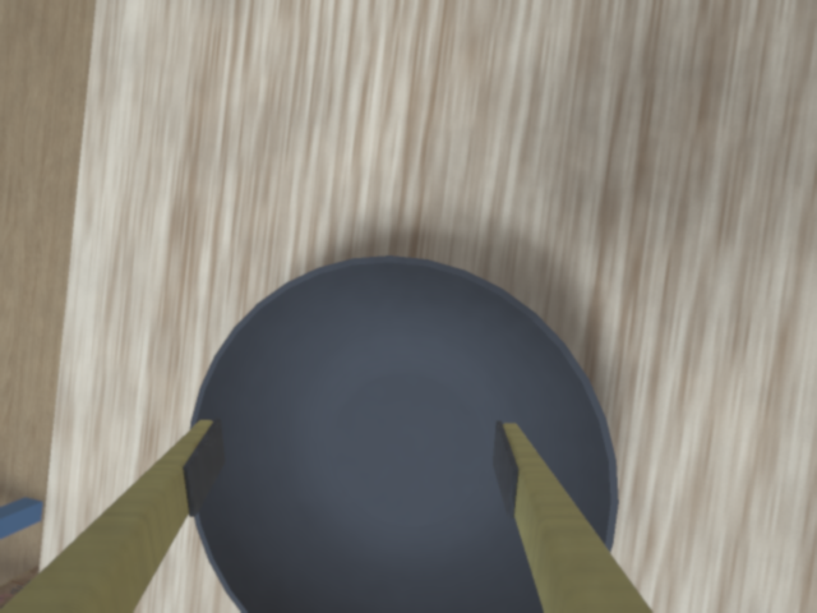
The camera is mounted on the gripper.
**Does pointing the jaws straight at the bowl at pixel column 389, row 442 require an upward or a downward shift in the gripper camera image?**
down

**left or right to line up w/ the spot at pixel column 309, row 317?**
left

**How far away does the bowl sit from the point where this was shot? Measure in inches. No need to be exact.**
11

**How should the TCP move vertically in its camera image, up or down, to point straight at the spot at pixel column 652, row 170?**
up

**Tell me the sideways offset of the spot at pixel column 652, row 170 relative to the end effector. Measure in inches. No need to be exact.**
right 5

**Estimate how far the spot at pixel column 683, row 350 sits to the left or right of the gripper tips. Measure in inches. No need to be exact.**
right 6

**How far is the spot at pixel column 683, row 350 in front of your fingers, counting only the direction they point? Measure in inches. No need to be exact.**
4

